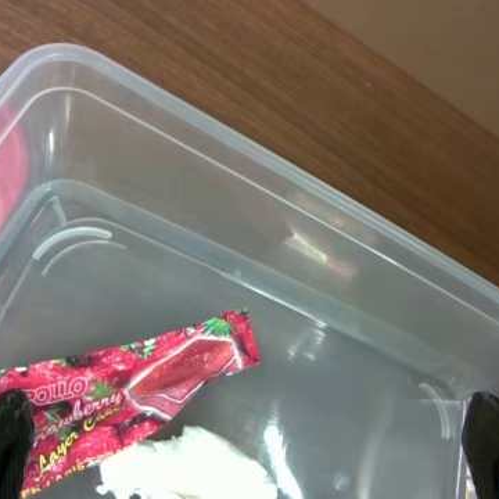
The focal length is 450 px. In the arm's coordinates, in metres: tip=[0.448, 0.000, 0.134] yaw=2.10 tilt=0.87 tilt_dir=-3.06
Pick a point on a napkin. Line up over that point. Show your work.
Napkin: pixel (183, 465)
Going straight down, the gripper lands at: (127, 405)
Gap right in the picture: about 0.026 m
Gap up in the picture: about -0.025 m
Picture right, in the arm's axes = (cos(yaw), sin(yaw)) = (cos(2.10), sin(2.10)) = (-0.505, 0.863)
Picture up, in the arm's axes = (-sin(yaw), cos(yaw)) = (-0.863, -0.505)
Move = gap right * picture right + gap up * picture up = 0.026 * (-0.505, 0.863) + (-0.025) * (-0.863, -0.505) = (0.008, 0.035) m
Goal = tip + move = (0.448, 0.000) + (0.008, 0.035) = (0.456, 0.035) m
Distance to move = sqrt(0.008^2 + 0.035^2) = 0.036 m
Lined up to begin with (within 0.02 m)? 0.036 >= 0.02, so no
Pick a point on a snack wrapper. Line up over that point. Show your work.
Snack wrapper: pixel (128, 377)
Going straight down, the gripper lands at: (127, 405)
Gap right in the picture: about -0.001 m
Gap up in the picture: about 0.011 m
Picture right, in the arm's axes = (cos(yaw), sin(yaw)) = (cos(2.10), sin(2.10)) = (-0.505, 0.863)
Picture up, in the arm's axes = (-sin(yaw), cos(yaw)) = (-0.863, -0.505)
Move = gap right * picture right + gap up * picture up = -0.001 * (-0.505, 0.863) + 0.011 * (-0.863, -0.505) = (-0.009, -0.006) m
Goal = tip + move = (0.448, 0.000) + (-0.009, -0.006) = (0.439, -0.006) m
Distance to move = sqrt((-0.009)^2 + (-0.006)^2) = 0.011 m
Lined up to begin with (within 0.02 m)? 0.011 < 0.02, so yes
